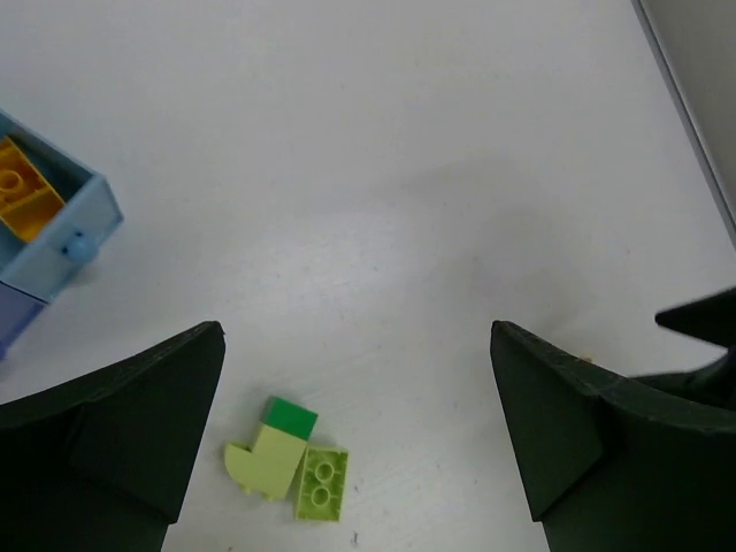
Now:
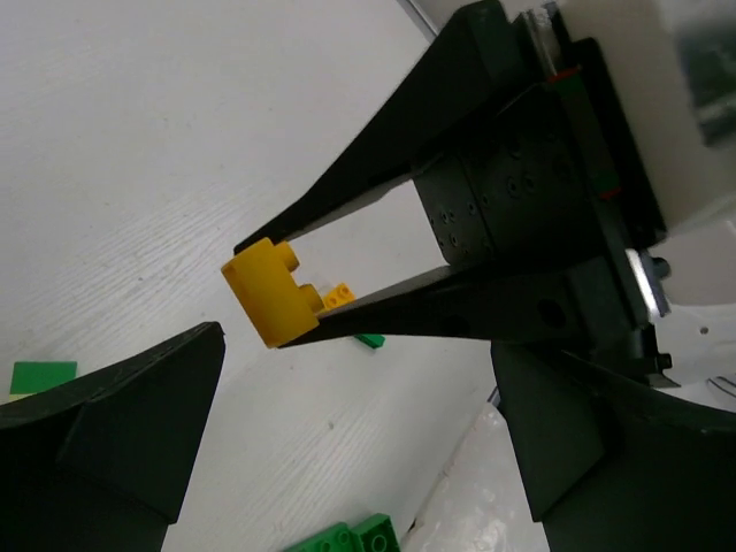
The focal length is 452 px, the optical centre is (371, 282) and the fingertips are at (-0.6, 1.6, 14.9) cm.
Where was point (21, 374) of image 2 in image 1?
[274, 408]
